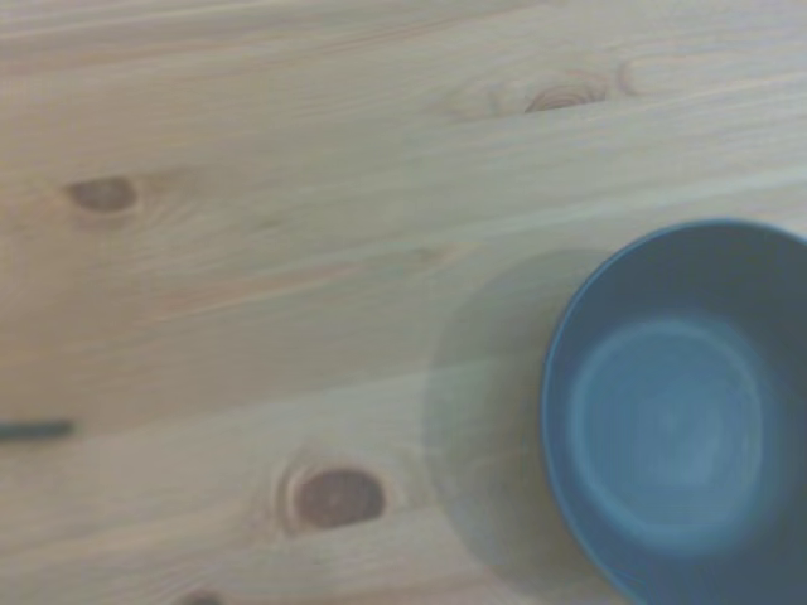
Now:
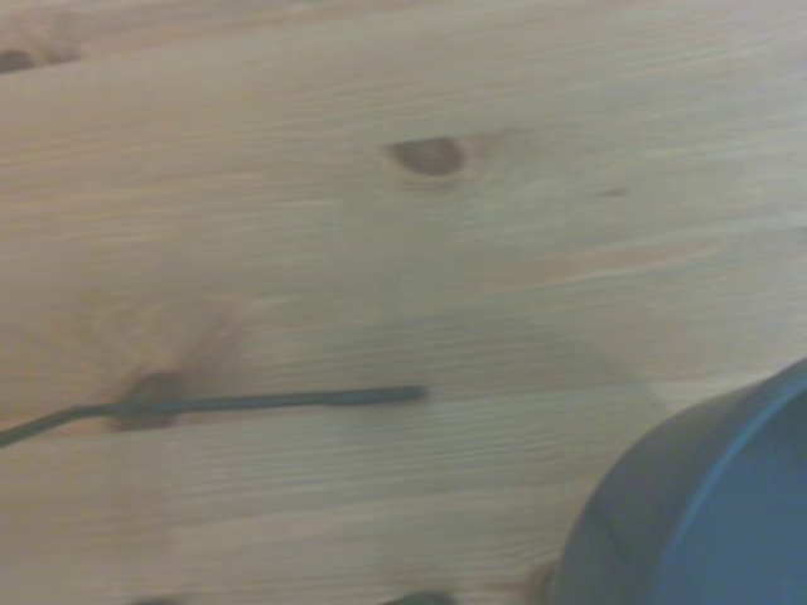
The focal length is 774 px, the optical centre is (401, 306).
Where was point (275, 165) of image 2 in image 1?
out of view
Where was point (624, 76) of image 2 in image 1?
[277, 125]
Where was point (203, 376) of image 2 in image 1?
out of view
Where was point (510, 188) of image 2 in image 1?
[180, 222]
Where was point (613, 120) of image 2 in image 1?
[270, 162]
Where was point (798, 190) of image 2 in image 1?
[425, 219]
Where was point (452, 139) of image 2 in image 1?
[124, 178]
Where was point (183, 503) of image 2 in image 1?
out of view
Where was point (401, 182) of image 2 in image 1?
[75, 218]
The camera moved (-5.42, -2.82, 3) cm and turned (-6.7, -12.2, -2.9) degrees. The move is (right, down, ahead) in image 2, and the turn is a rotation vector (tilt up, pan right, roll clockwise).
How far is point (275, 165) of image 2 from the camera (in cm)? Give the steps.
Same point in image 1: out of view, so can't triangulate
Depth by eye: about 27.5 cm
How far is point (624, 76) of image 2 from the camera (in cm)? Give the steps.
Same point in image 1: (277, 125)
Lens distortion: small
Without the rotation = (277, 125) rotated by (6.7, 12.2, 2.9) degrees = (453, 26)
Parallax in x = 453 - 624 = -171 px
Pixels from centre = 453 - 401 = 52 px
Depth = (focal length * move right - pixels from centre * move ahead) / parallax = (774 * (-5.42) - 52 * 3) / (-171) = (-4195.08 - 156) / (-171) = -4351.08 / (-171) = 25.4 cm
